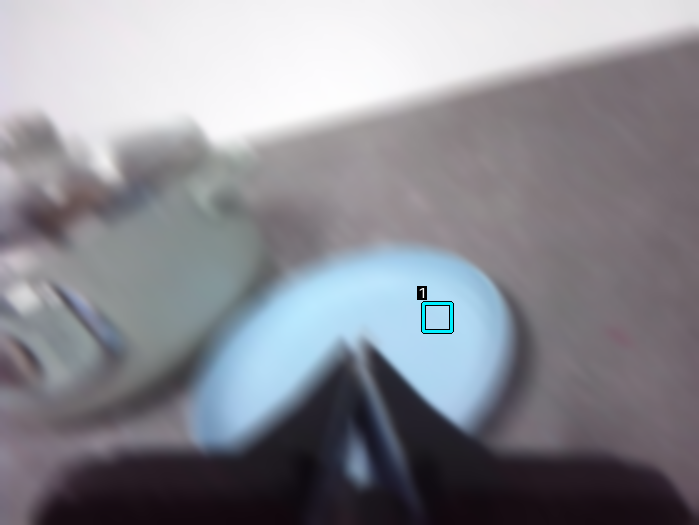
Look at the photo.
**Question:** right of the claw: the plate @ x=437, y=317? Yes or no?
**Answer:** yes

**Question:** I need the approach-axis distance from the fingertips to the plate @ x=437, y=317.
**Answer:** approximately 17.4 cm

